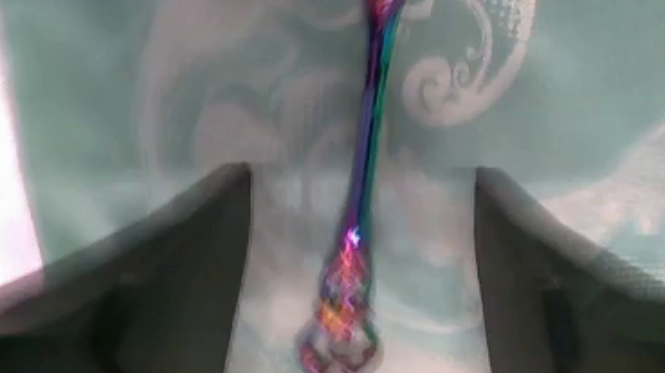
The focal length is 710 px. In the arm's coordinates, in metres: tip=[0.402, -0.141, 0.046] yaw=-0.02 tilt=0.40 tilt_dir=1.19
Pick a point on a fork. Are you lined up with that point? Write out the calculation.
Fork: pixel (377, 42)
Spot straight below the gripper: (348, 122)
Offset right in the image ≈ 0.008 m
Offset up in the image ≈ 0.021 m
Image right, in the arm's axes = (cos(yaw), sin(yaw)) = (cos(-0.02), sin(-0.02)) = (1.000, -0.020)
Image up, in the arm's axes = (-sin(yaw), cos(yaw)) = (0.020, 1.000)
Move = offset right × image right + offset up × image up = 0.008 × (1.000, -0.020) + 0.021 × (0.020, 1.000) = (0.008, 0.021) m
Goal = tip + move = (0.402, -0.141) + (0.008, 0.021) = (0.410, -0.120) m
Distance to move = √(0.008² + 0.021²) = 0.022 m
Lined up (within 0.02 m)? 0.022 ≥ 0.02, so no
